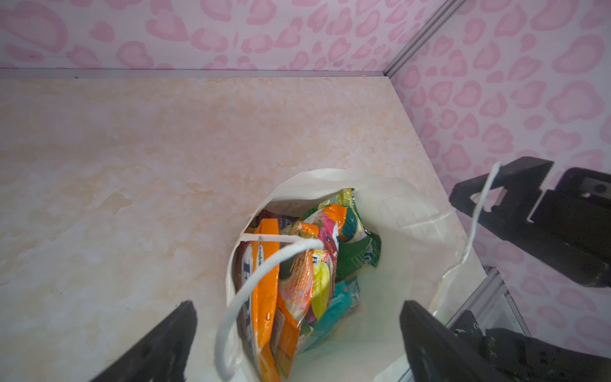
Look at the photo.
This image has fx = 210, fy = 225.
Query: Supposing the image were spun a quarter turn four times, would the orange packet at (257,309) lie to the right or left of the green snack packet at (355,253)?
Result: left
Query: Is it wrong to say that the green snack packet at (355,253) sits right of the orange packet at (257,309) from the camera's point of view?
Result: no
